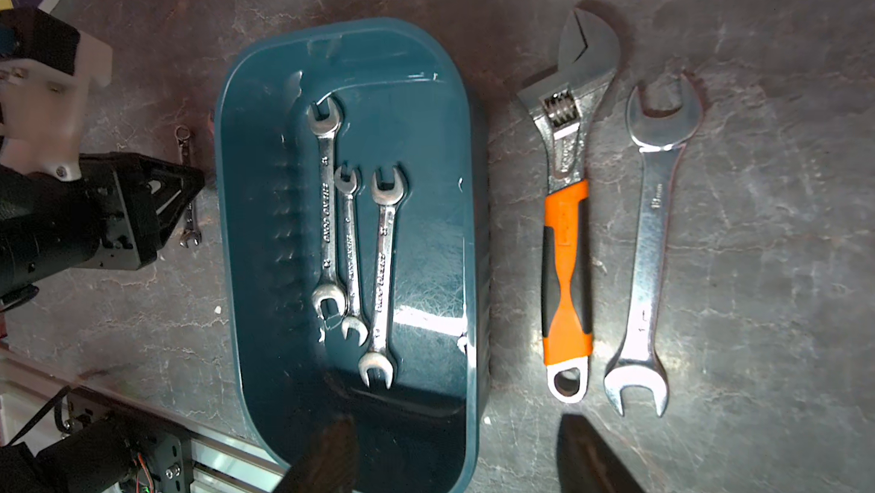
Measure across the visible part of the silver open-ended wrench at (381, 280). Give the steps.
Real size ~ 12.3 cm
Edge pixels: (376, 371), (387, 189)
Apparent size = sqrt((387 - 376)**2 + (371 - 189)**2) = 182 px
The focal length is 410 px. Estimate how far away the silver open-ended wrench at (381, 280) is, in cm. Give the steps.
Depth = focal length * real size / apparent size = 410 * 12.3 / 182 = 27.7 cm
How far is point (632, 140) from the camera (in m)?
0.22
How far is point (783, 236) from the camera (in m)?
0.20
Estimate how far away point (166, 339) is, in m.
0.40
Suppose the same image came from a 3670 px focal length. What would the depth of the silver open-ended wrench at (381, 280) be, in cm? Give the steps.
Depth = focal length * real size / apparent size = 3670 * 12.3 / 182 = 248.0 cm
